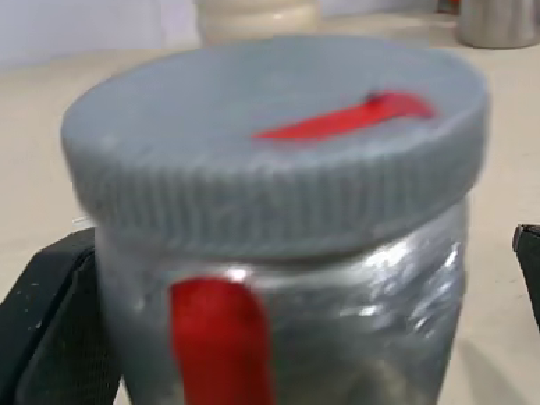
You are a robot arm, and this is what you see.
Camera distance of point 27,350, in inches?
Roughly 2.5 in
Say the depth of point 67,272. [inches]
Roughly 2.9 in
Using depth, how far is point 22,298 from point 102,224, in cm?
Roughly 1.7 cm
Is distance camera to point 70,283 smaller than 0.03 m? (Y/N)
N
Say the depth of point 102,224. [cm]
Roughly 6.2 cm
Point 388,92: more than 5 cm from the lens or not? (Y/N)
Y
